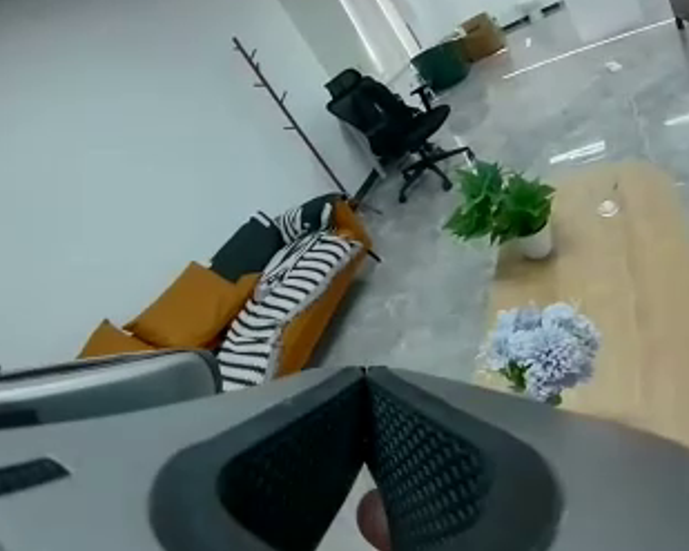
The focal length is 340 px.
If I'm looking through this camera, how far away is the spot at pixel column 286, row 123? Estimated at 2.52 metres.
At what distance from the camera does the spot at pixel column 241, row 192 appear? About 2.21 metres.
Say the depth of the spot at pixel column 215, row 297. Roughly 1.76 metres.
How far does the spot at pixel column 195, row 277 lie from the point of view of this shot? Roughly 1.81 metres from the viewpoint.
